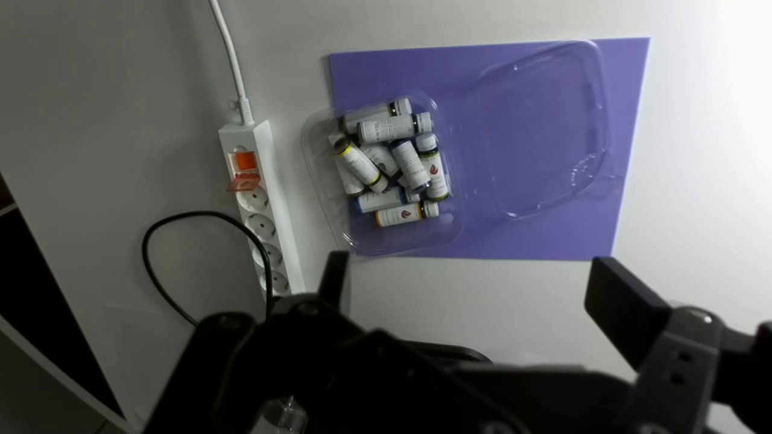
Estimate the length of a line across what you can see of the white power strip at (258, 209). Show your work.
Actual span ≈ 5.8 cm
Edges: (240, 214), (286, 203)
Apparent span = √((286 − 240)² + (214 − 203)²) = 47 px
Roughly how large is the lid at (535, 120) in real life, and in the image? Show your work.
Actual span ≈ 17.4 cm
Edges: (519, 60), (559, 204)
Apparent span = √((559 − 519)² + (204 − 60)²) = 149 px
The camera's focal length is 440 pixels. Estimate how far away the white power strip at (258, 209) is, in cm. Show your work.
Distance = focal length × actual span / apparent span = 440 × 5.8 / 47 = 54.3 cm
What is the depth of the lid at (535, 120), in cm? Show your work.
Distance = focal length × actual span / apparent span = 440 × 17.4 / 149 = 51.4 cm
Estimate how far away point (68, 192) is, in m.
0.63
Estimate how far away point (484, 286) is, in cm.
60.1
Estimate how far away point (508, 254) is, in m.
0.57
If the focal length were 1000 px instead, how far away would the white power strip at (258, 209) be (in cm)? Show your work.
Distance = focal length × actual span / apparent span = 1000 × 5.8 / 47 = 123.4 cm
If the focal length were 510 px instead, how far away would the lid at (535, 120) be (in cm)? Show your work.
Distance = focal length × actual span / apparent span = 510 × 17.4 / 149 = 59.6 cm
